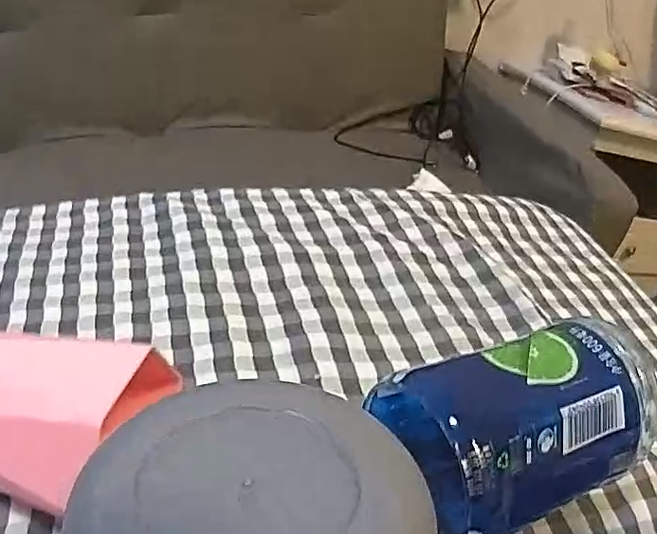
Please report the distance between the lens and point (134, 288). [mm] 301 millimeters
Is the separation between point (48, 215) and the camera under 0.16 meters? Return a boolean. false
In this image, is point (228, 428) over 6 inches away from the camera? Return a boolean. false
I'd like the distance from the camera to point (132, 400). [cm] 16.7 centimeters
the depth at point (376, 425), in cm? 10.4 centimeters
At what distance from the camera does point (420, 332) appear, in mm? 301 millimeters
